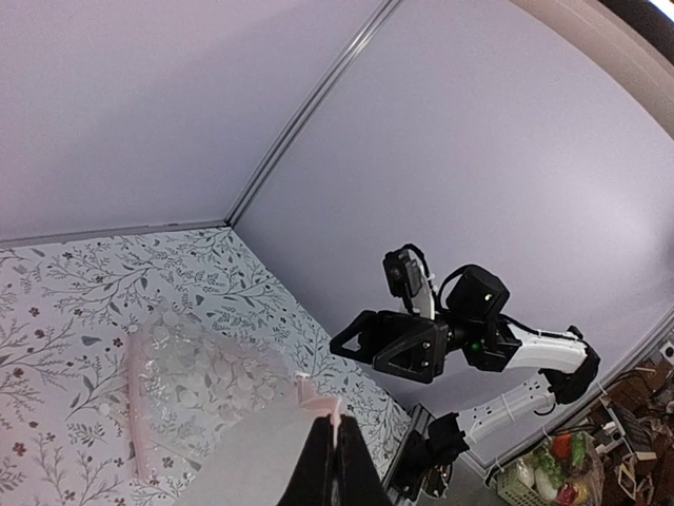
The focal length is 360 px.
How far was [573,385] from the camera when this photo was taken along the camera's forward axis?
0.510 metres

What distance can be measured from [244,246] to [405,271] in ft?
2.123

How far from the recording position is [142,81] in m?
0.485

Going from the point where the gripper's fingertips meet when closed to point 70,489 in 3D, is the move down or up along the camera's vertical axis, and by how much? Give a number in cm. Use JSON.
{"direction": "down", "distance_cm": 22.3}

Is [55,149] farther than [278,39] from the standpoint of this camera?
No

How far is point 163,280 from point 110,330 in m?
0.180

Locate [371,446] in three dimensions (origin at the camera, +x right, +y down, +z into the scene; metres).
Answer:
(0.076, 0.400, 0.650)

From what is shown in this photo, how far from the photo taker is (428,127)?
79.5 centimetres

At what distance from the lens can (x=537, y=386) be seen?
0.559 meters

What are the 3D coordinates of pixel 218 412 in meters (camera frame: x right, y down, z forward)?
(-0.181, 0.258, 0.505)

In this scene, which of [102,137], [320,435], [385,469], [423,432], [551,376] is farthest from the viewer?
[423,432]

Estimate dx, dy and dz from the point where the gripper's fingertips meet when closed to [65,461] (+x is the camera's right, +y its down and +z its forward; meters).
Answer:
(-0.317, 0.199, 0.196)

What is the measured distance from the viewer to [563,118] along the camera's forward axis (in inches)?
26.04

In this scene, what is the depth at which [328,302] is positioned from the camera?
93.9cm

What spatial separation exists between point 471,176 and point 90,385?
827 millimetres

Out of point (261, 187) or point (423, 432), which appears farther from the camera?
point (261, 187)

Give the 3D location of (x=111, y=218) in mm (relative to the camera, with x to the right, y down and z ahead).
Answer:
(-456, -61, 639)

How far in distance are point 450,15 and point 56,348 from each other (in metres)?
1.049

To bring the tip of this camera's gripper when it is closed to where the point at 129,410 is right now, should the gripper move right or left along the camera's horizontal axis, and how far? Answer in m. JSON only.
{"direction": "left", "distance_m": 0.282}

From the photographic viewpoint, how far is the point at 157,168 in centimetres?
65.5

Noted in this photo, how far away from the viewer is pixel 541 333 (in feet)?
1.664

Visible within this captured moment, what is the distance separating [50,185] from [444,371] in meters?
0.945

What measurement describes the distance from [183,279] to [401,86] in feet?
2.196

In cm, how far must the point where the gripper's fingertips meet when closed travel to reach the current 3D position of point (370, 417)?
70.3

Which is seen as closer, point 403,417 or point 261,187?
point 403,417

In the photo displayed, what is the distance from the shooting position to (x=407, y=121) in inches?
32.04

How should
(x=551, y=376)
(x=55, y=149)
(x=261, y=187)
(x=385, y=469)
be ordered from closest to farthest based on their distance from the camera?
(x=55, y=149) < (x=551, y=376) < (x=385, y=469) < (x=261, y=187)
